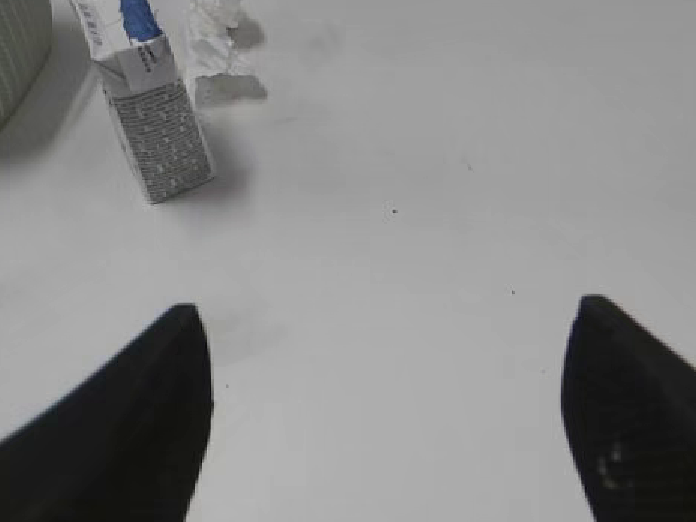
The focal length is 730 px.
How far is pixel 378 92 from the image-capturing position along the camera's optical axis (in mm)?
448

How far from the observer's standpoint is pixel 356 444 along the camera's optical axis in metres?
0.327

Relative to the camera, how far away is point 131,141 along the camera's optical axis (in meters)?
0.370

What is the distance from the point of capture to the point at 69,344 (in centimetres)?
36.8

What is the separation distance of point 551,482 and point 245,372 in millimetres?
144

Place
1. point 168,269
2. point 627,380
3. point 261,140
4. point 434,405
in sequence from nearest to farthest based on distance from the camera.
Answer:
point 627,380 → point 434,405 → point 168,269 → point 261,140

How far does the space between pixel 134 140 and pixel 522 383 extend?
22.1cm

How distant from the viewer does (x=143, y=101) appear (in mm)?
354

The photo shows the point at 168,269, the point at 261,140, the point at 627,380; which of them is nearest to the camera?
the point at 627,380

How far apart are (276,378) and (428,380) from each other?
0.229 ft

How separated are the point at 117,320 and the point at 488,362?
18.1 centimetres

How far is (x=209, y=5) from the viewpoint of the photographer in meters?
0.461

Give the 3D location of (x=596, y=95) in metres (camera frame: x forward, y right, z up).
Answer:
(0.432, 0.150, 0.100)

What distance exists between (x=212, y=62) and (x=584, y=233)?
240mm

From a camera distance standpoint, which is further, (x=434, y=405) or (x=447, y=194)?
(x=447, y=194)

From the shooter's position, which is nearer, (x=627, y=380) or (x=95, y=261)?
(x=627, y=380)

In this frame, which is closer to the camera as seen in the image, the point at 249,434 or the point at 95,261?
the point at 249,434

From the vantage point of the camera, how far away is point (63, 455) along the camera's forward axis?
8.1 cm

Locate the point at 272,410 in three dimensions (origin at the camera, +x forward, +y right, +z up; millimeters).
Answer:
(339, -34, -66)

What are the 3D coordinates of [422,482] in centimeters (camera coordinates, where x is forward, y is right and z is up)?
(31.5, 3.1, -9.2)

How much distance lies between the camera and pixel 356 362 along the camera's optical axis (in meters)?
0.348

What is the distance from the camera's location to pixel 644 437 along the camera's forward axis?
0.089 m

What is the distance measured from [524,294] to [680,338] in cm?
7.4
